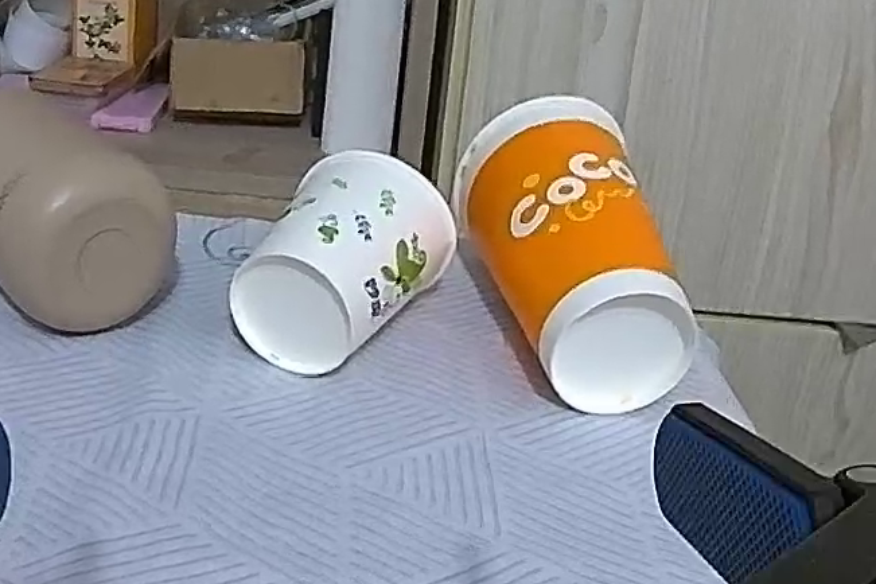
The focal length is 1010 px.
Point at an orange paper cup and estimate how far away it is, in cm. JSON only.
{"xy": [577, 250], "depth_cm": 37.8}
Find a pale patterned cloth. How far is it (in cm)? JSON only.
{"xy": [207, 470], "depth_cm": 32.6}
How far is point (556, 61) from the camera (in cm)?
68.2
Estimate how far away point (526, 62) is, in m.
0.685
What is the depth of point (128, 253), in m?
0.389
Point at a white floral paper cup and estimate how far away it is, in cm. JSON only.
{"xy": [345, 261], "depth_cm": 37.3}
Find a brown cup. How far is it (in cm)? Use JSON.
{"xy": [55, 217], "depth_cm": 37.0}
